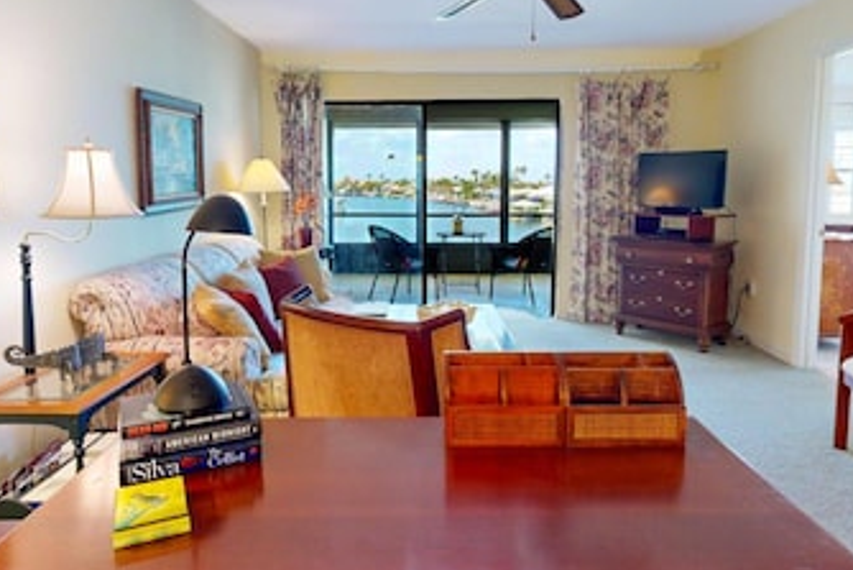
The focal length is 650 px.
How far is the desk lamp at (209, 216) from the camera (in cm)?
108.9
